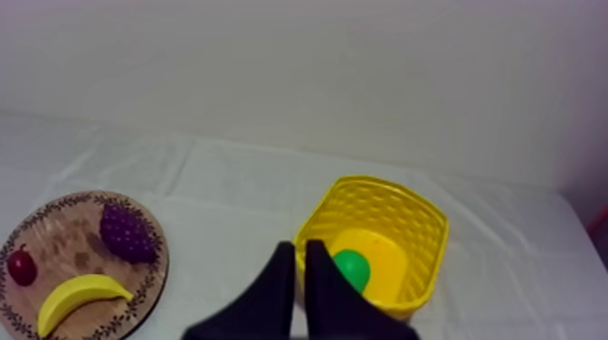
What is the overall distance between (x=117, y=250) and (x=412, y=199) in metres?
0.443

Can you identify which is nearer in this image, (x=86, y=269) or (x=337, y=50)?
(x=86, y=269)

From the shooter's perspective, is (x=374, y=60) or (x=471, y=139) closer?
(x=374, y=60)

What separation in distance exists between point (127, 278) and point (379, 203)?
0.397m

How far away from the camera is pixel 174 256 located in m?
0.482

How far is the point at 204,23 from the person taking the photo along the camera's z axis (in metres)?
0.571

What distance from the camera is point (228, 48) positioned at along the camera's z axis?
600mm

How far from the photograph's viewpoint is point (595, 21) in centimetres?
50.2

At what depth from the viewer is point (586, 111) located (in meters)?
0.620

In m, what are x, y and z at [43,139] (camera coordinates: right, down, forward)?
(-0.613, -0.072, 0.625)

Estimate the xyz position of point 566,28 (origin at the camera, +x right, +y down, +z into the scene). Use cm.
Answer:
(50.3, -28.4, 52.2)

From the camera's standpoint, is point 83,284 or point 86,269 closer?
point 83,284

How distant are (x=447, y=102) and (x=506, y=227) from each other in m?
0.280

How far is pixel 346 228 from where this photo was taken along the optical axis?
0.564m

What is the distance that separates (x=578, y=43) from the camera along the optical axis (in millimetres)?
536

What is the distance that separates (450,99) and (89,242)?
0.689m

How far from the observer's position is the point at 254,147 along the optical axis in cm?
71.2

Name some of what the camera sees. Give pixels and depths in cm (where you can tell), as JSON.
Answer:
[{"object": "basket", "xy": [426, 243], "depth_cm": 50.3}, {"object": "pear", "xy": [351, 266]}]
